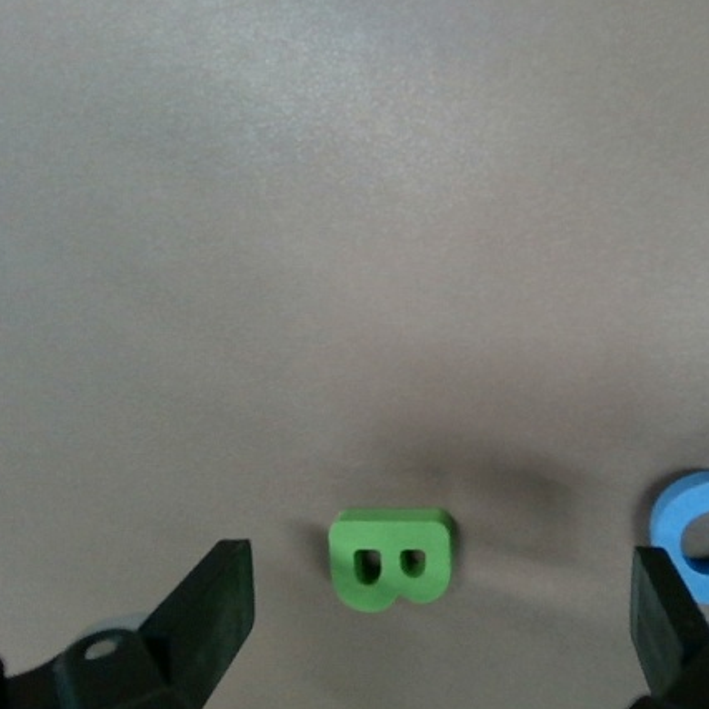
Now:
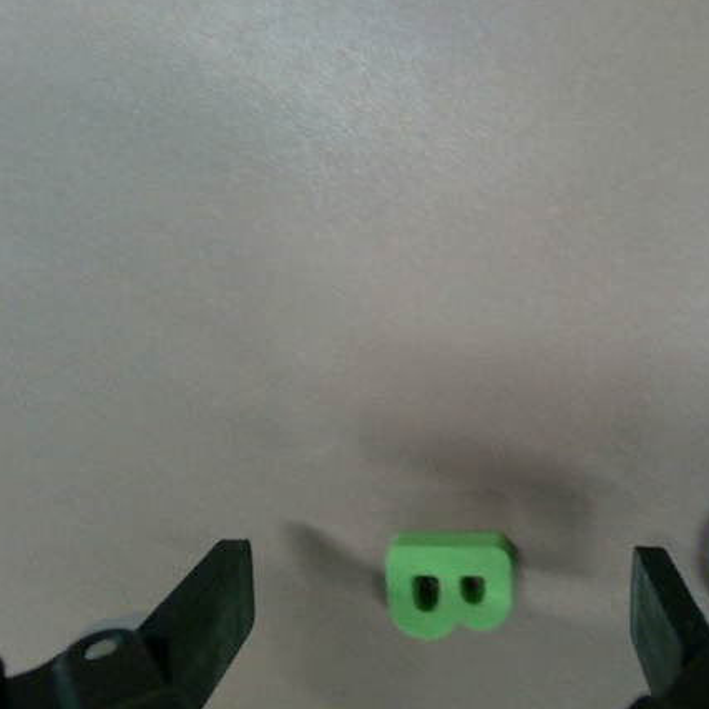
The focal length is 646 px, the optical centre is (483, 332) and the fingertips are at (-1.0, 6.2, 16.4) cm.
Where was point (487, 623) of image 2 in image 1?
[427, 595]
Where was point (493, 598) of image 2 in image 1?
[434, 571]
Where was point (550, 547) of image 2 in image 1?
[492, 522]
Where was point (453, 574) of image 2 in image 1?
[395, 548]
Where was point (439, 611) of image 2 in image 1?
[380, 584]
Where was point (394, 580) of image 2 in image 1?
[337, 554]
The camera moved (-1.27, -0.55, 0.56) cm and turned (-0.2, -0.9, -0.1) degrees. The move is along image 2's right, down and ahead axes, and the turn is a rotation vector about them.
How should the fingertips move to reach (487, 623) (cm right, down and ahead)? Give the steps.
Match in image 1: (427, 595)
Lens distortion: small
Corrected for the turn = (427, 595) rotated by (0.2, 0.9, 0.1) degrees = (437, 592)
Parallax in x = 437 - 487 = -50 px
Pixels from centre = 437 - 483 = -46 px
Depth = (focal length × move right - pixels from centre × move ahead) / parallax = (646 × (-1.27) - (-46) × 0.56) / (-50) = (-820.42 - (-25.76)) / (-50) = -794.66 / (-50) = 15.9 cm
Right of the camera = (x - centre x) × depth / focal length = (487 - 483) × 15.9 / 646 = 0.1 cm
Down from the camera = (y - centre y) × depth / focal length = (623 - 332) × 15.9 / 646 = 7.2 cm
From the fingertips = (right, down, depth) - fingertips = (0.1, 7.2, 15.9) - (-1.0, 6.2, 16.4) = (1.1, 1.0, -0.5) cm
Would closing now pinch that exact spot? yes
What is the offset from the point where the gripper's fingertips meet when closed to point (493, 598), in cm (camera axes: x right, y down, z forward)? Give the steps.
Match in image 1: (434, 571)
Lens distortion: small
Corrected for the turn = (434, 571) rotated by (0.2, 0.9, 0.1) degrees = (444, 568)
Parallax in x = 444 - 493 = -49 px
Pixels from centre = 444 - 483 = -39 px
Depth = (focal length × move right - pixels from centre × move ahead) / parallax = (646 × (-1.27) - (-39) × 0.56) / (-49) = (-820.42 - (-21.84)) / (-49) = -798.58 / (-49) = 16.3 cm
Right of the camera = (x - centre x) × depth / focal length = (493 - 483) × 16.3 / 646 = 0.3 cm
Down from the camera = (y - centre y) × depth / focal length = (598 - 332) × 16.3 / 646 = 6.7 cm
From the fingertips = (right, down, depth) - fingertips = (0.3, 6.7, 16.3) - (-1.0, 6.2, 16.4) = (1.3, 0.5, -0.1) cm
Would closing now pinch that exact spot? yes
